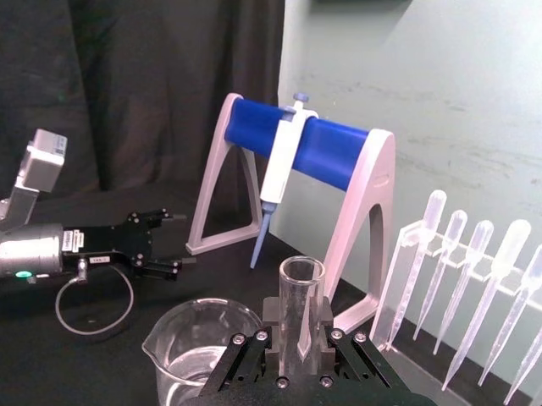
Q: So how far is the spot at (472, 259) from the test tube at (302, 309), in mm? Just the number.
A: 242
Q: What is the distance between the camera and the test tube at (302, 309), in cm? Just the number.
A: 13.0
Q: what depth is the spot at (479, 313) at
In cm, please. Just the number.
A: 30.8
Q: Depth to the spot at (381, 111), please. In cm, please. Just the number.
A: 76.3
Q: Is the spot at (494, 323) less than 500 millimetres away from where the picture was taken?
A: no
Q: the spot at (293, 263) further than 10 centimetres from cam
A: yes
